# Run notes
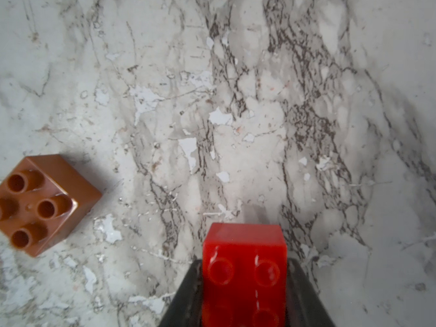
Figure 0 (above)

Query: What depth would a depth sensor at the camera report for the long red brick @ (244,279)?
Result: 7.6 cm.
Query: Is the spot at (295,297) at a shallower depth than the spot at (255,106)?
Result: Yes.
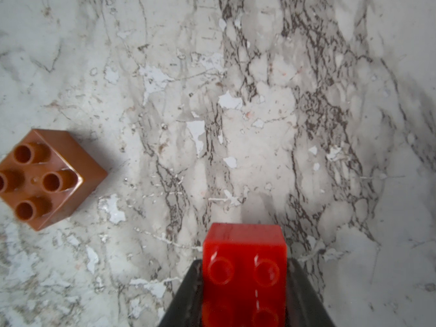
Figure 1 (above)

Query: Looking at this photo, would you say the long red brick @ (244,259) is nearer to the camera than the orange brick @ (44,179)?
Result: Yes.
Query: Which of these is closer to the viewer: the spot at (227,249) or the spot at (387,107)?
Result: The spot at (227,249).
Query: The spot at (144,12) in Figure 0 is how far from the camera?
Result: 11.9 cm.
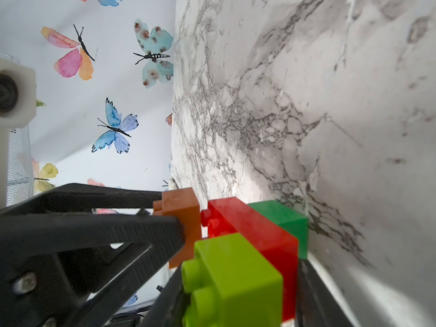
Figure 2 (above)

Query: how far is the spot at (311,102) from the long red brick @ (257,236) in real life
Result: 6.4 cm.
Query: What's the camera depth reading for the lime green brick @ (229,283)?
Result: 6.4 cm.
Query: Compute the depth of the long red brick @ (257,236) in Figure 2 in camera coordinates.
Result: 9.1 cm.
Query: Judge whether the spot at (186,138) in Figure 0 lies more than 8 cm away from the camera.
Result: Yes.
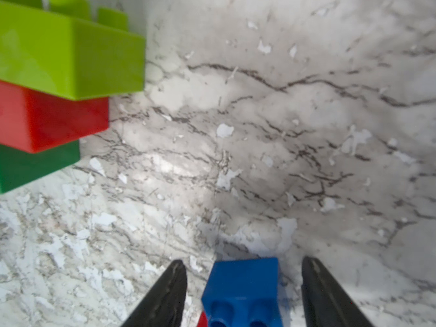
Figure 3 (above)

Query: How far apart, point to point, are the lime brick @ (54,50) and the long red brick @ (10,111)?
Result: 2.5 cm.
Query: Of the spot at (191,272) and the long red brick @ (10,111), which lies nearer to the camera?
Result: The long red brick @ (10,111).
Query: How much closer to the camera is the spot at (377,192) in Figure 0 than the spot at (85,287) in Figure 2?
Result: 2.3 cm.
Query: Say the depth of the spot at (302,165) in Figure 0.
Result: 12.4 cm.
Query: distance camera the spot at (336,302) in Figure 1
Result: 12.6 cm.
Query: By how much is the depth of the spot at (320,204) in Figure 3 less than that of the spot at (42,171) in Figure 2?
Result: 56.9 cm.
